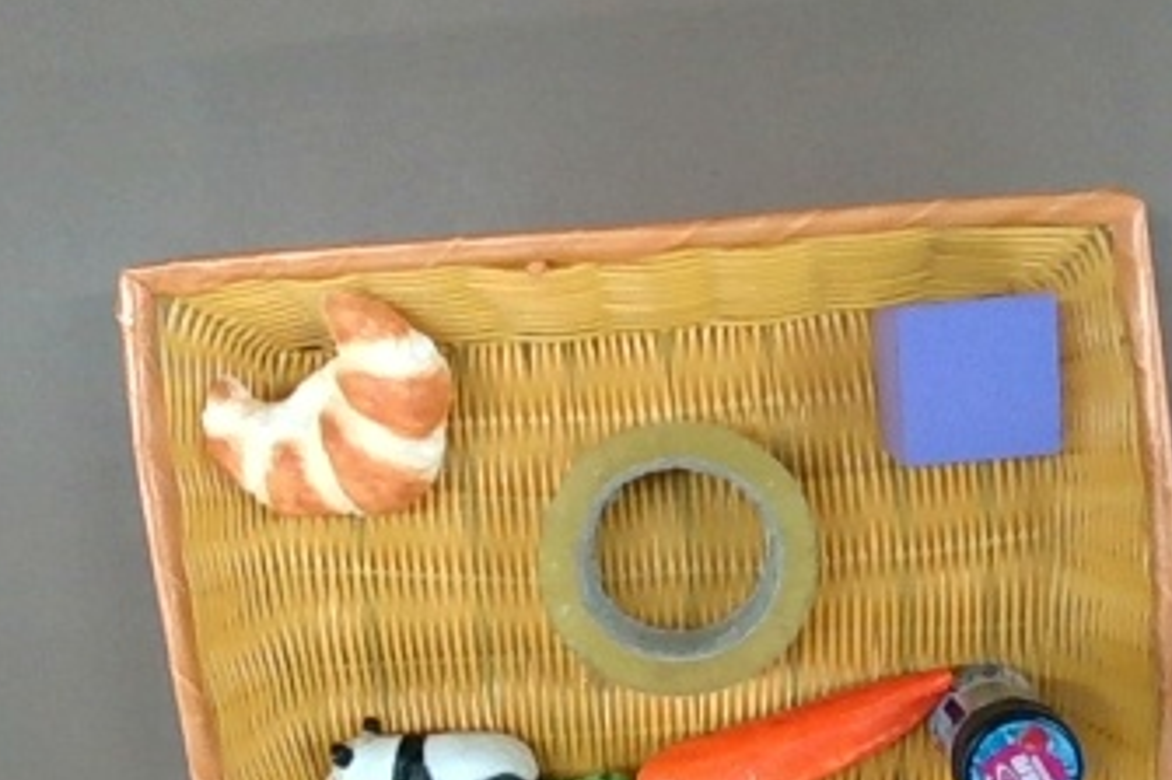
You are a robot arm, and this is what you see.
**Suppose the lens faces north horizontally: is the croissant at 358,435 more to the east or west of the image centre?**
west

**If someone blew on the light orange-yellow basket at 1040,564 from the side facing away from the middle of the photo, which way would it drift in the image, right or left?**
left

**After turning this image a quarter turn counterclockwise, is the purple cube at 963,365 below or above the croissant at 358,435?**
above

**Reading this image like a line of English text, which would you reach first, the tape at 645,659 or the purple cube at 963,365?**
the tape

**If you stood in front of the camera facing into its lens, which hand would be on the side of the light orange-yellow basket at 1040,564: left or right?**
left

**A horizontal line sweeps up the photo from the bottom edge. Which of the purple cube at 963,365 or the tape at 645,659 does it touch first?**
the tape

